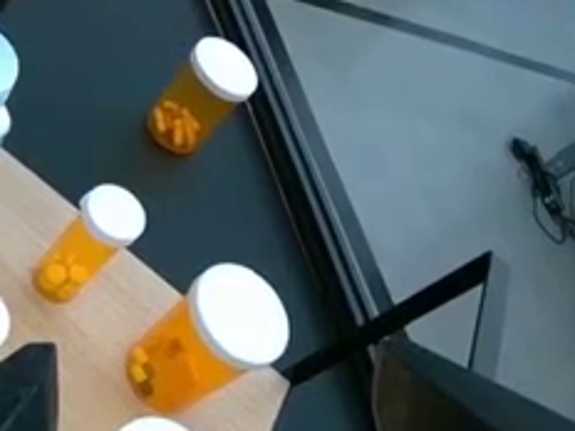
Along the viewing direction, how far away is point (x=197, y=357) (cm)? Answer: 32.3 cm
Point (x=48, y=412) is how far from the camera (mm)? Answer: 90 mm
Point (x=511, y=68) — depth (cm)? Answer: 331.1 cm
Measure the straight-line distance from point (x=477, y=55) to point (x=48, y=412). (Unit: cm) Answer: 323.2 cm
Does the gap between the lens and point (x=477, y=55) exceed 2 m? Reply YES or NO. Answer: YES
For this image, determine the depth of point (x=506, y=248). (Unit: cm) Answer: 252.4 cm
